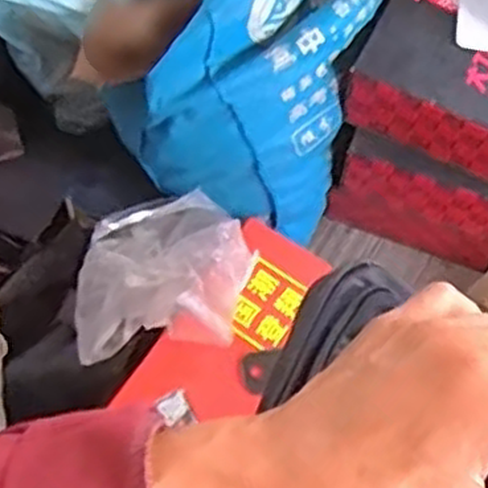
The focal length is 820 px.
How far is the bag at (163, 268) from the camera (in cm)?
65.9
